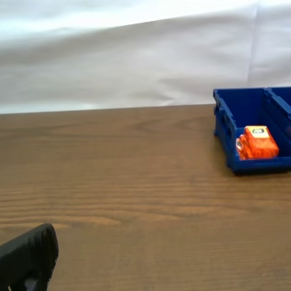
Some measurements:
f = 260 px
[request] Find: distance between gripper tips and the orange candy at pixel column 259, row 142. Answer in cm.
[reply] 31.6 cm.
